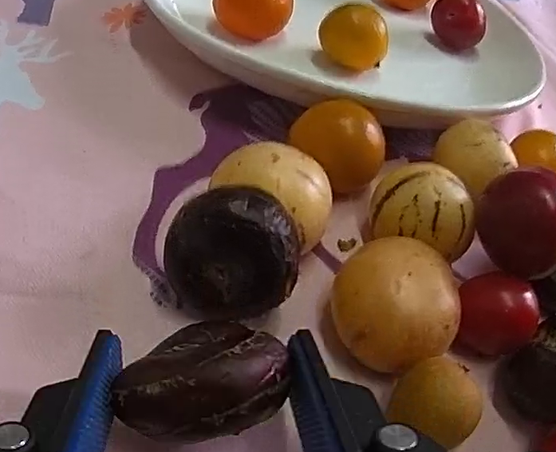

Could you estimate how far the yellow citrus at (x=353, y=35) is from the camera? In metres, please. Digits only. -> 0.238
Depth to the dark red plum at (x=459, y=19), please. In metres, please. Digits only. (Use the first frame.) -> 0.286
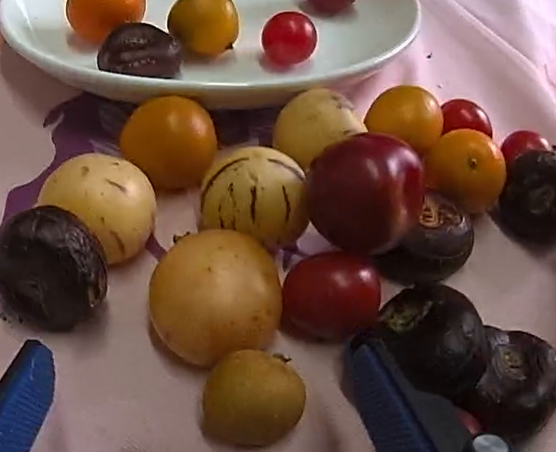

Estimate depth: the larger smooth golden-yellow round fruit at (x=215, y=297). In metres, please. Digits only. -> 0.139
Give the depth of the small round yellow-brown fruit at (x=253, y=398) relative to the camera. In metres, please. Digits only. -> 0.125
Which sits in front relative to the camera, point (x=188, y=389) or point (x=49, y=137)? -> point (x=188, y=389)
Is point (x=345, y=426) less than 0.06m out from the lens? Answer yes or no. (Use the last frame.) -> No.
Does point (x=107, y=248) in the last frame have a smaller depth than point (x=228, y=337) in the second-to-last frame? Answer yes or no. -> No.
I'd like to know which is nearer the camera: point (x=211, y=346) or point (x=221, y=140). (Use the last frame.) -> point (x=211, y=346)
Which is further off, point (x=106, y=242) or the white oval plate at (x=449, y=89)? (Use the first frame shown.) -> white oval plate at (x=449, y=89)
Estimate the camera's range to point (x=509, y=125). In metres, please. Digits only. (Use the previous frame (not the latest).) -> 0.263
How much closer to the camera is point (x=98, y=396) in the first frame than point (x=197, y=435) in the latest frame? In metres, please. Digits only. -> 0.041
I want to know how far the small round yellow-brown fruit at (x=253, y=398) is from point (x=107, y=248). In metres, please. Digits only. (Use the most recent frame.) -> 0.073
